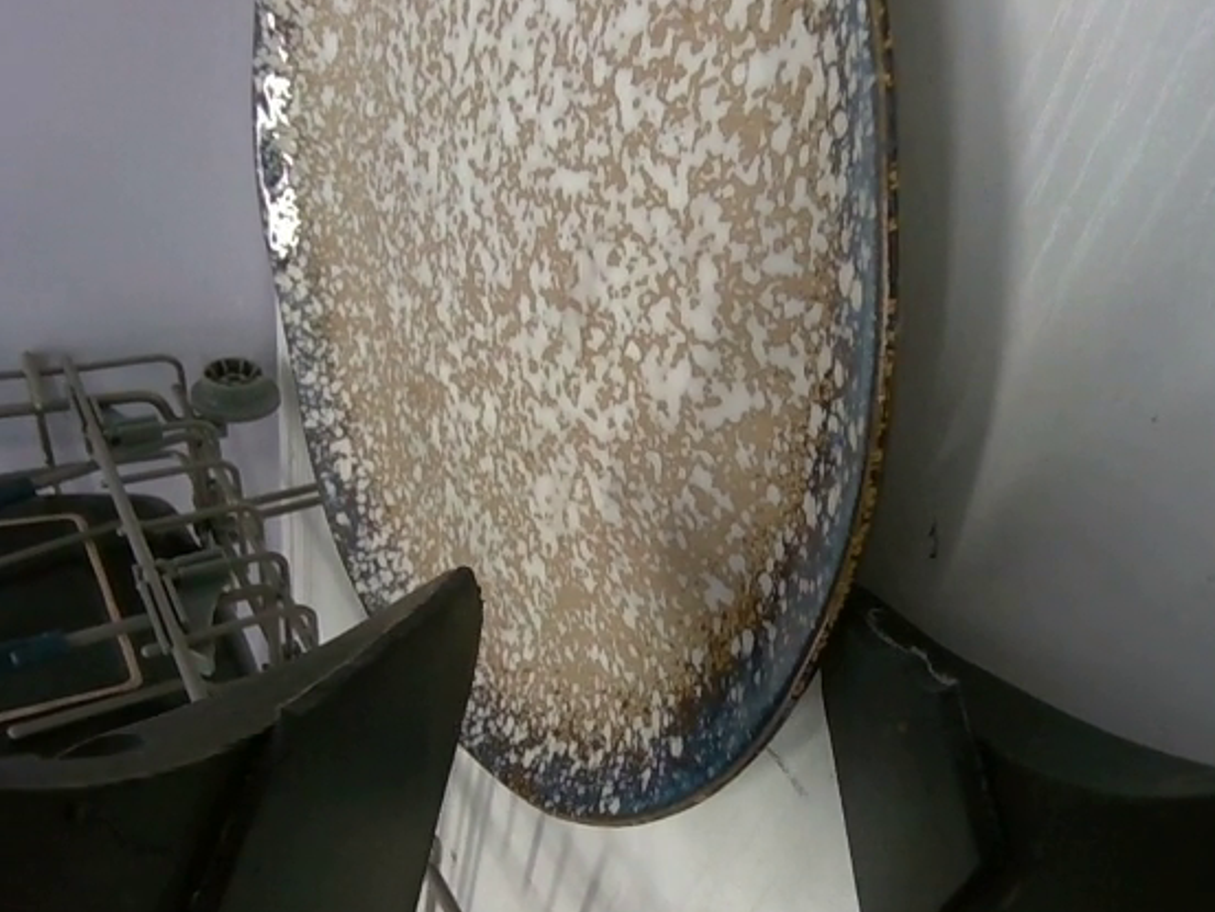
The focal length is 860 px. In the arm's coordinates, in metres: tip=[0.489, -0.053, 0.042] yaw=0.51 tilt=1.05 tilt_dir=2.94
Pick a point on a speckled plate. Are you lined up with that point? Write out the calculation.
Speckled plate: at (581, 212)
Spot straight below the gripper: (725, 576)
Gap right in the image ≈ -0.047 m
Gap up in the image ≈ 0.065 m
Image right, in the arm's axes = (cos(yaw), sin(yaw)) = (cos(0.51), sin(0.51)) = (0.873, 0.488)
Image up, in the arm's axes = (-sin(yaw), cos(yaw)) = (-0.488, 0.873)
Move = gap right · image right + gap up · image up = -0.047 · (0.873, 0.488) + 0.065 · (-0.488, 0.873) = (-0.073, 0.034) m
New position = tip + move = (0.489, -0.053) + (-0.073, 0.034) = (0.416, -0.019) m
Distance to move = √((-0.073)² + 0.034²) = 0.081 m
Lined up (within 0.02 m)? 0.081 ≥ 0.02, so no
